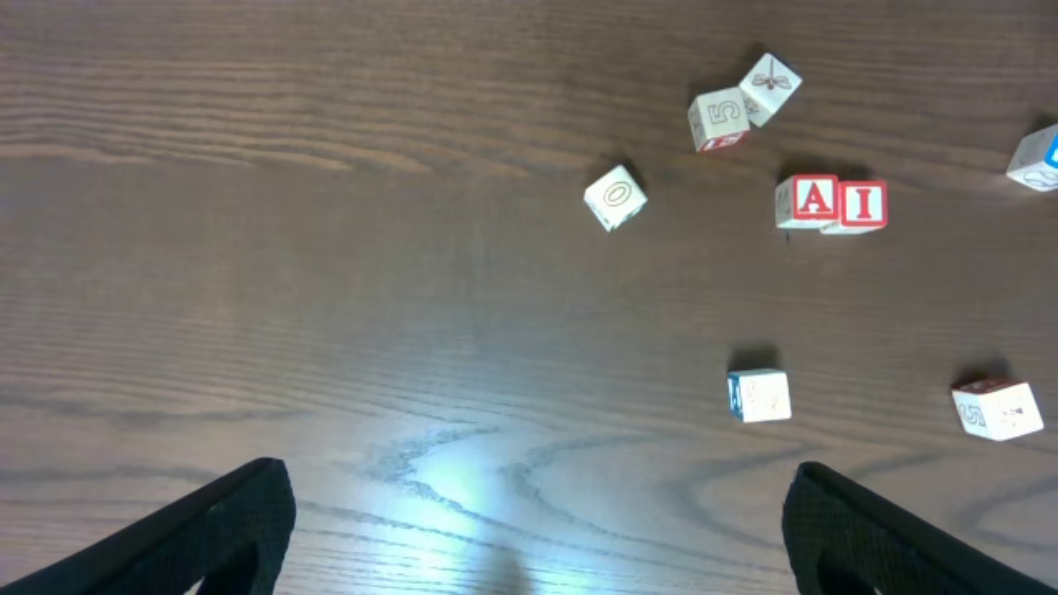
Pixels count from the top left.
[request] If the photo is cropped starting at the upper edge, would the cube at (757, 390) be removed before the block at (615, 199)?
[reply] no
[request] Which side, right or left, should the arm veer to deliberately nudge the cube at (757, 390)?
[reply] right
